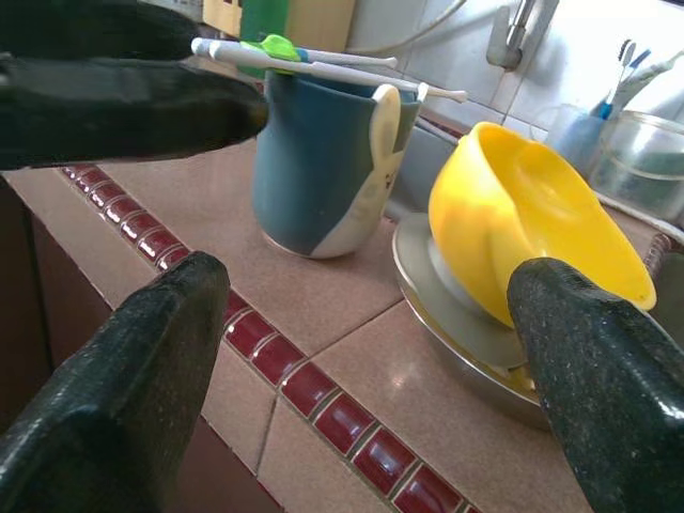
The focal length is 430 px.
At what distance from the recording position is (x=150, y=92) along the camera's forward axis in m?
0.116

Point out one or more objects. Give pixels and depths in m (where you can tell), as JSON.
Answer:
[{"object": "metal plate", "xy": [470, 339], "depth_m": 0.178}, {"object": "yellow bowl", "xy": [533, 230]}]

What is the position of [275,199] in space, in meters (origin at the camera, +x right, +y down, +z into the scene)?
(-0.035, -0.027, 0.224)

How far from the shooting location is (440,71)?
0.663 m

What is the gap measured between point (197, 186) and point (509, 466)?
235mm

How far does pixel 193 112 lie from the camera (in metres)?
0.127

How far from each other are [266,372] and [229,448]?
75 mm

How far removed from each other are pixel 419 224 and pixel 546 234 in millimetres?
74

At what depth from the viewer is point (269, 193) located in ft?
0.735

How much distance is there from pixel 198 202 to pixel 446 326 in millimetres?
169

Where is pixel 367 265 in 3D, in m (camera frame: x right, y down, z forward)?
(0.015, 0.008, 0.253)

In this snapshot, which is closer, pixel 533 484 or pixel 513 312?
pixel 513 312

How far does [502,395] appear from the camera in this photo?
0.561 feet

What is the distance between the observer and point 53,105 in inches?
4.12

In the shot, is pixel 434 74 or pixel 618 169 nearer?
pixel 618 169

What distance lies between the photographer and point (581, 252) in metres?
0.222

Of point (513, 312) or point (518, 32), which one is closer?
point (513, 312)

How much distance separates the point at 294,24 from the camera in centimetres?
61.2
